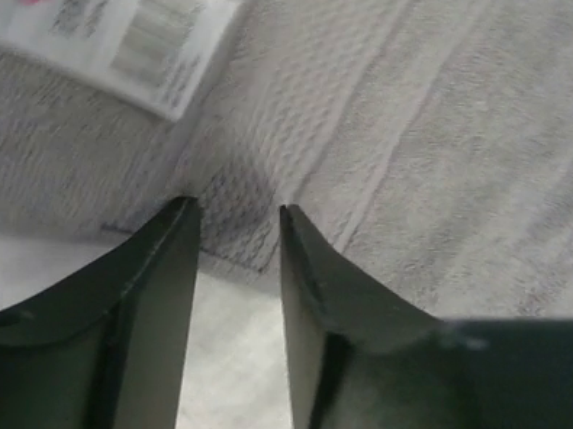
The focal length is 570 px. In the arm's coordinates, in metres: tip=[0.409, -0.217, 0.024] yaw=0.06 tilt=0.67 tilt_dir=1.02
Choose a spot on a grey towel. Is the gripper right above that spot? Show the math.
Grey towel: pixel (472, 70)
Where the gripper would land: (229, 207)
Error right in the picture ~ 0.077 m
Error up in the picture ~ 0.030 m
Picture right, in the arm's axes = (cos(yaw), sin(yaw)) = (cos(0.06), sin(0.06)) = (0.998, 0.060)
Picture up, in the arm's axes = (-sin(yaw), cos(yaw)) = (-0.060, 0.998)
Move = error right * picture right + error up * picture up = 0.077 * (0.998, 0.060) + 0.030 * (-0.060, 0.998) = (0.075, 0.035) m
New position = tip + move = (0.409, -0.217) + (0.075, 0.035) = (0.484, -0.182) m
Distance to move = sqrt(0.075**2 + 0.035**2) = 0.083 m
Lined up (within 0.02 m)? 0.083 >= 0.02, so no
